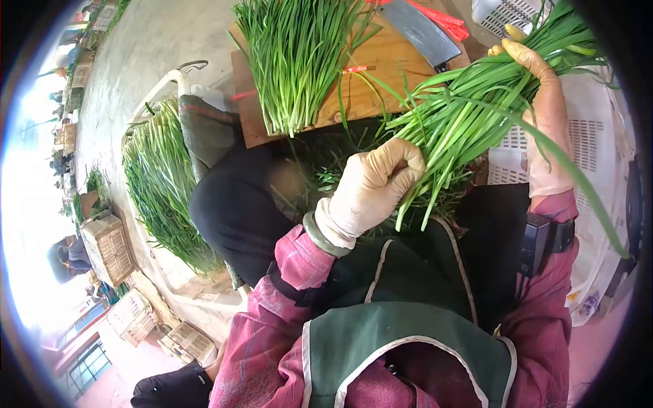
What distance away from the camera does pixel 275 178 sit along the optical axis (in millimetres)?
571

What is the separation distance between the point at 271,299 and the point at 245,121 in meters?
0.435

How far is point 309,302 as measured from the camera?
25.9 cm

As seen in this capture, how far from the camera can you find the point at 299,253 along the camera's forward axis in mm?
242

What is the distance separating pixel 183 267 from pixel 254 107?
0.682m

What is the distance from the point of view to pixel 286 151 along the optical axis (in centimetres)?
56.7

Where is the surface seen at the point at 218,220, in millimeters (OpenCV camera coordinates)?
(-160, 18, 285)

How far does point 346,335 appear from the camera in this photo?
171mm

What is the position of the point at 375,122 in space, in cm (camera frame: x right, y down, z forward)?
(12.8, -22.1, 48.9)

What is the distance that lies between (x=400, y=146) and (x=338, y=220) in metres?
0.101

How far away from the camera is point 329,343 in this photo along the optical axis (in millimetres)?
168

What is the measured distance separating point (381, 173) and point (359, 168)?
0.074ft

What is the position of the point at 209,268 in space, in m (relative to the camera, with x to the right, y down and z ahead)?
(-0.446, 0.229, 0.696)

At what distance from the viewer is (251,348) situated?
0.202 m

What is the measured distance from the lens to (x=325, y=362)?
146 mm

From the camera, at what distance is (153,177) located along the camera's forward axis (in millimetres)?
451

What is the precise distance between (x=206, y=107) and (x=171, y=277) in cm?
68.5

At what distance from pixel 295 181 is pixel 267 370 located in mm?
492
